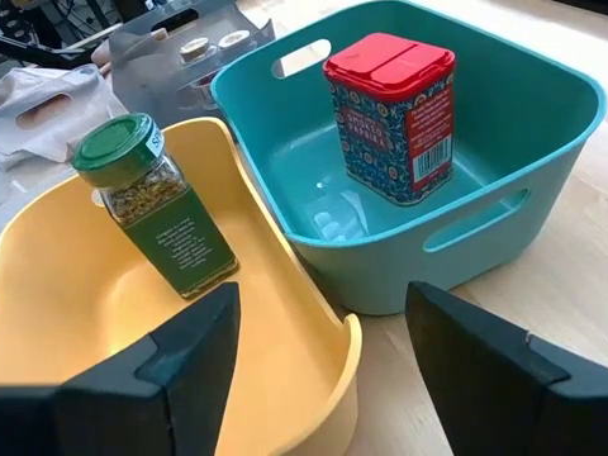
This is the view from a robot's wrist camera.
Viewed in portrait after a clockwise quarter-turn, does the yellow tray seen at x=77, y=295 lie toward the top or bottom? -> top
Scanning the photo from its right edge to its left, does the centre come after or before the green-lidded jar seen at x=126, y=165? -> before
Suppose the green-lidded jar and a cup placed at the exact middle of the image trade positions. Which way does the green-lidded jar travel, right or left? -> right
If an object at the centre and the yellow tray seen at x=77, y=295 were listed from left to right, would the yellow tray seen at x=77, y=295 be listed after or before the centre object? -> before
